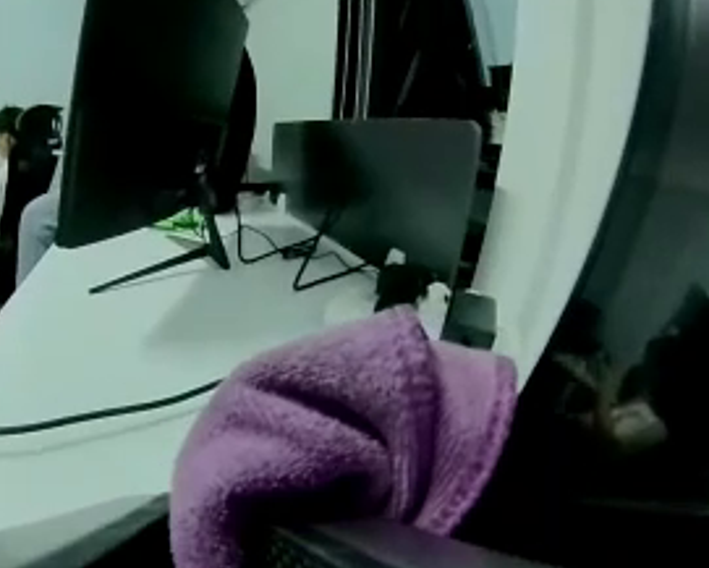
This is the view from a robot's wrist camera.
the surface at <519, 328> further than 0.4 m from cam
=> Yes
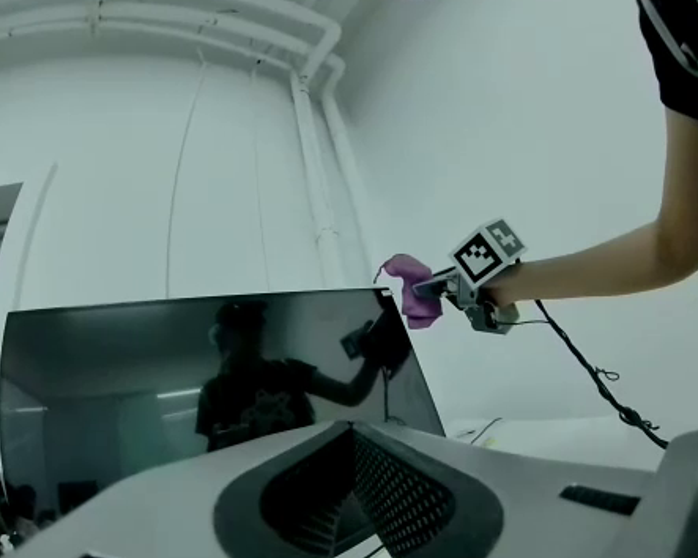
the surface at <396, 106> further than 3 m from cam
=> No
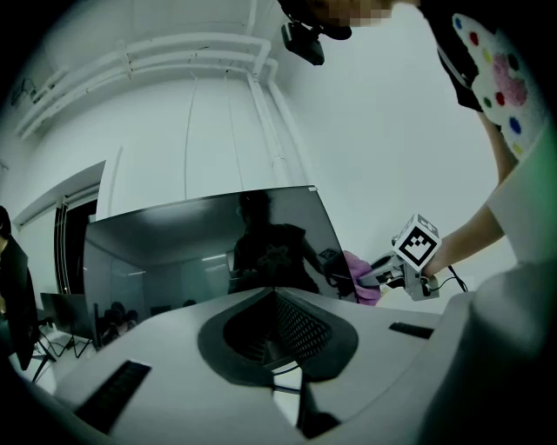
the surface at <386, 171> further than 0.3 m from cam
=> Yes
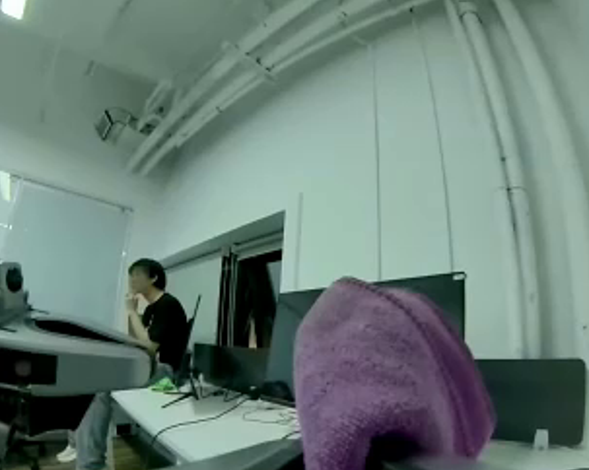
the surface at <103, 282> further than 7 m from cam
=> No
